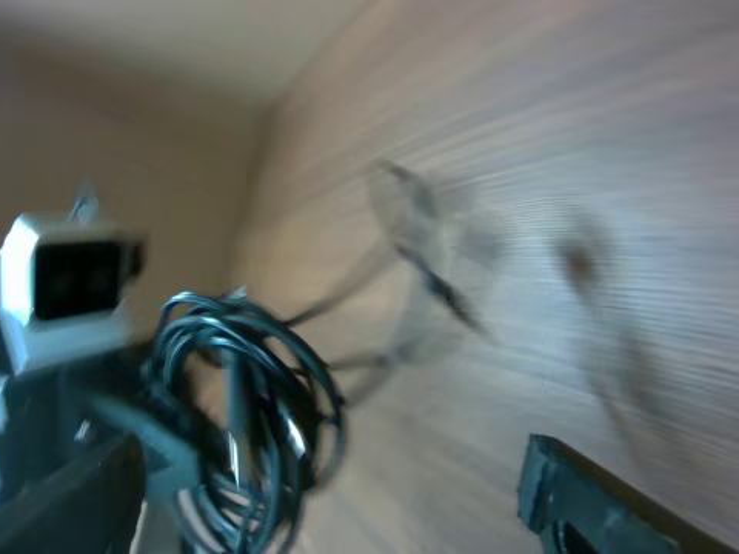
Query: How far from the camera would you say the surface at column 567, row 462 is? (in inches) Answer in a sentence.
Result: Measured from the camera, the surface at column 567, row 462 is 3.2 inches away.
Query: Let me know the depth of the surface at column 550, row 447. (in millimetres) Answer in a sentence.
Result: In camera coordinates, the surface at column 550, row 447 has a depth of 89 millimetres.
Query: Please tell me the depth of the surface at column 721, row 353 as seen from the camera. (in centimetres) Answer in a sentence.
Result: Measured from the camera, the surface at column 721, row 353 is 20.3 centimetres away.
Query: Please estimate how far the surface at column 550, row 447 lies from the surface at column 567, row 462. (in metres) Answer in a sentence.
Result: distance from the surface at column 550, row 447 to the surface at column 567, row 462 is roughly 0.007 metres
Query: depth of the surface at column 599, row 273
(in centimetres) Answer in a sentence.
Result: The surface at column 599, row 273 lies at roughly 25.8 centimetres from the camera.
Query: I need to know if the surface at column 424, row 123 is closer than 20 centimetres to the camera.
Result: no
